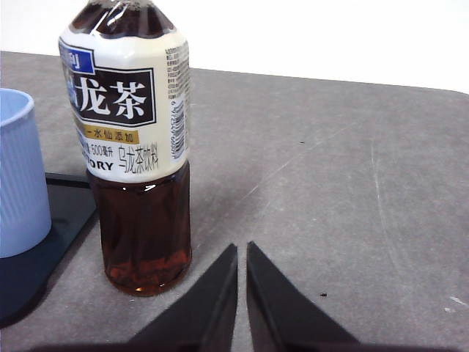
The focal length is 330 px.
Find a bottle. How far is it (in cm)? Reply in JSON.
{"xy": [124, 55], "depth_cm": 14.6}
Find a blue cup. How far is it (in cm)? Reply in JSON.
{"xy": [25, 212], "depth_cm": 23.9}
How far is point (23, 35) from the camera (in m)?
0.658
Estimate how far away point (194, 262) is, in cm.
26.3
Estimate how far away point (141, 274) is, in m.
0.225
